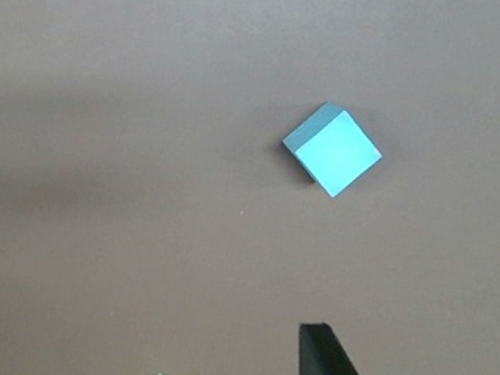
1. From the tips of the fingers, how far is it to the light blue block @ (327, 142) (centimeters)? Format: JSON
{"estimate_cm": 42.7}
